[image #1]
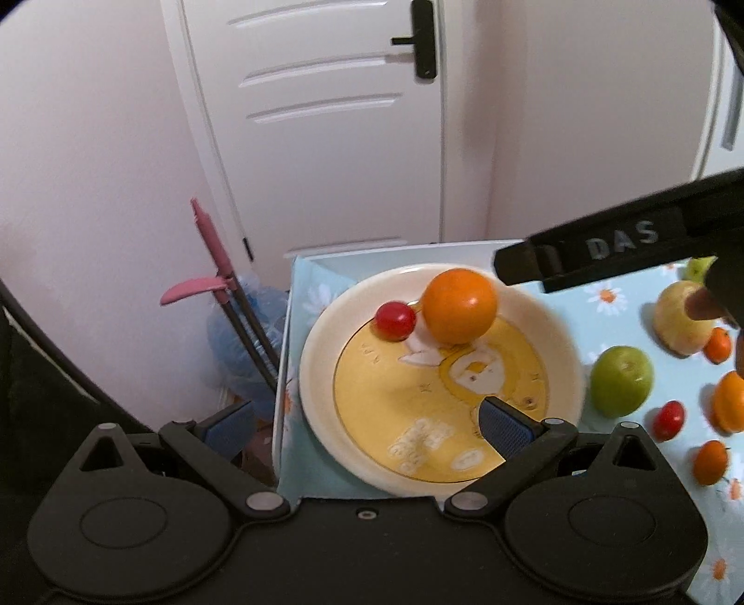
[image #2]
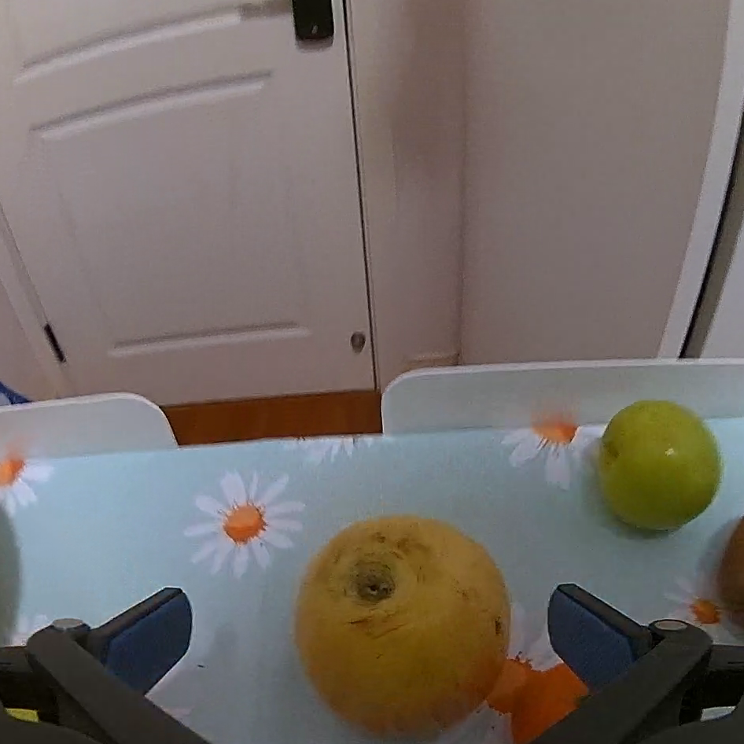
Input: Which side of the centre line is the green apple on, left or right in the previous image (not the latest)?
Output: Right
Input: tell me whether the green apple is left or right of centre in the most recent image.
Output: Right
